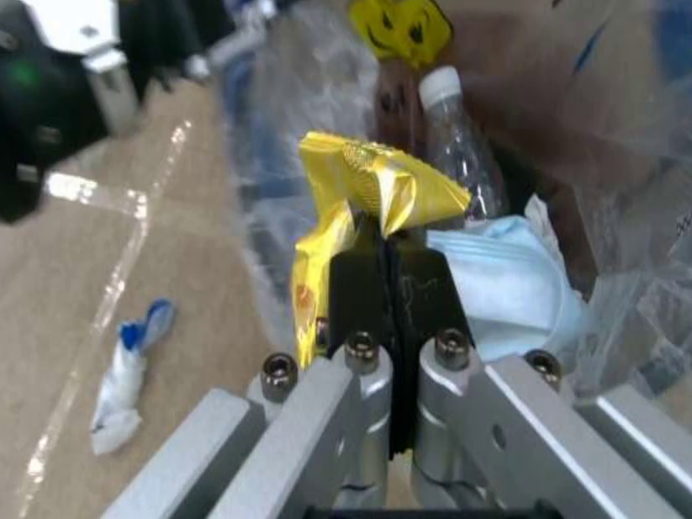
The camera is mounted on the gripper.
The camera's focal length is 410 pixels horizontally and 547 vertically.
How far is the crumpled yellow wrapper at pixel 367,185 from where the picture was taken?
roughly 12.9 centimeters

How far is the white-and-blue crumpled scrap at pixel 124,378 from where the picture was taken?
roughly 62.3 centimeters

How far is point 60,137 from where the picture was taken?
roughly 16.1 centimeters

